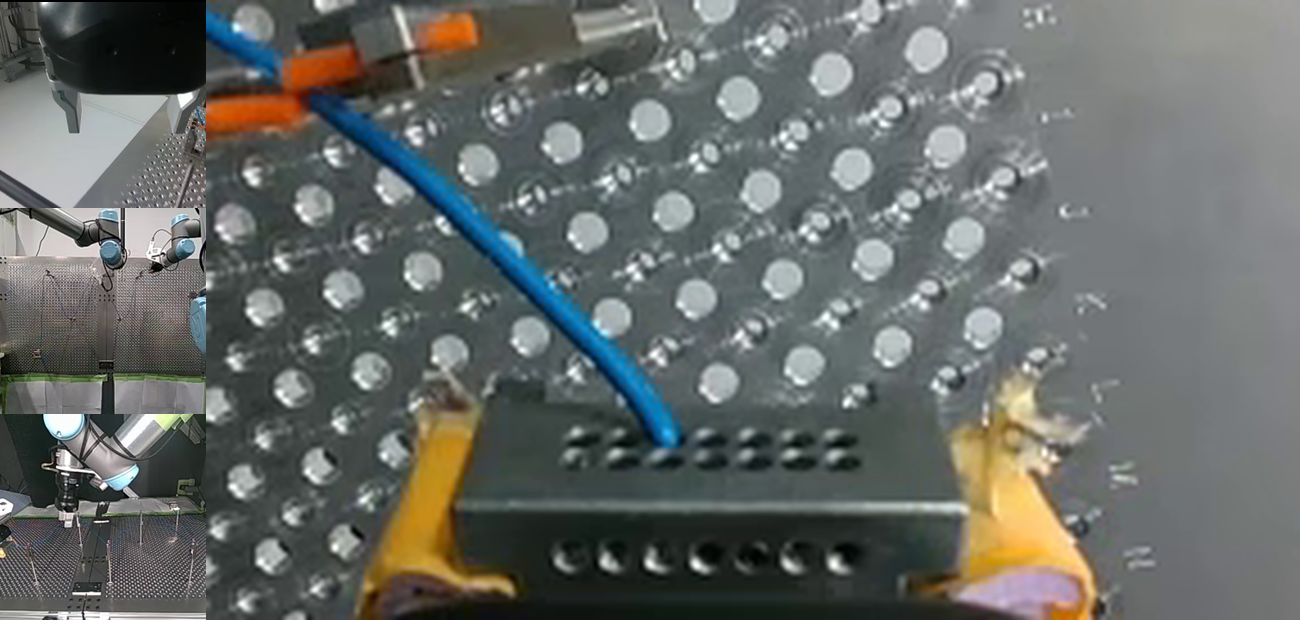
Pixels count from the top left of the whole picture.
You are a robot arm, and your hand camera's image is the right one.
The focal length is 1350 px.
- Let me know the depth of point x=651, y=233.
- 0.303m
- What distance is point x=231, y=305 from the camera at?
- 0.318m
- Is point x=1251, y=179 nearer than 0.47m to the camera or not?
- yes
